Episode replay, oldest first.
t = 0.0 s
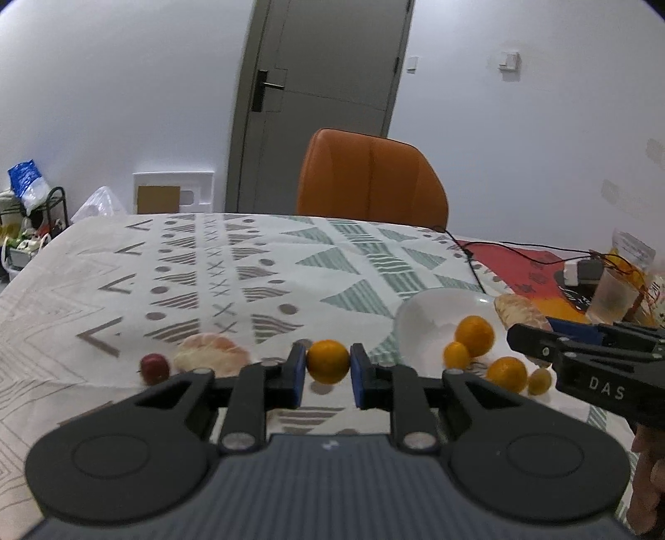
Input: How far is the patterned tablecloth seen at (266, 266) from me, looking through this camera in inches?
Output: About 14.1 inches.
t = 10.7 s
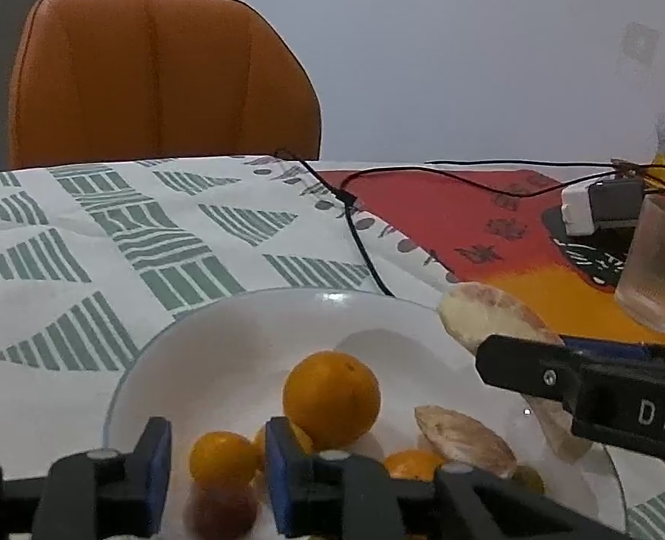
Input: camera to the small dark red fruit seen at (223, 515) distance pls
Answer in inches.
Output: Looks like 7.3 inches.
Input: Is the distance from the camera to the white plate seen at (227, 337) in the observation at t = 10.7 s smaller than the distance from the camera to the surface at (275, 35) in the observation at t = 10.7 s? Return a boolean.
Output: true
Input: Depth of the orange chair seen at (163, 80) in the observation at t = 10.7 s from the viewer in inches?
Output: The depth is 29.3 inches.
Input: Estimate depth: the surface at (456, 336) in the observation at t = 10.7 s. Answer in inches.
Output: About 8.7 inches from the camera.
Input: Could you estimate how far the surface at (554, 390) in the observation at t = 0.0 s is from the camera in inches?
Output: 8.9 inches.
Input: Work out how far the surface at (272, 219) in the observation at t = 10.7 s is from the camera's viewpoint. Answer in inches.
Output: Maybe 17.1 inches.
